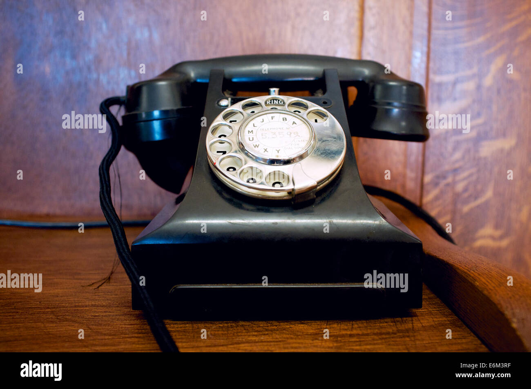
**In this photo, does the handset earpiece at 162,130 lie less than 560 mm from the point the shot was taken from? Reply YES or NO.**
YES.

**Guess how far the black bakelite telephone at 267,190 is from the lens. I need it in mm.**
231

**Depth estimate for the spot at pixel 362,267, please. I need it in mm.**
216

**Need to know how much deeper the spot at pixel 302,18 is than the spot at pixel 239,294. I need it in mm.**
185

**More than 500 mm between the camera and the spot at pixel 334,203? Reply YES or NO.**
NO.

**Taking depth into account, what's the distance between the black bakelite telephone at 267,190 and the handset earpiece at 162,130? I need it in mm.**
104

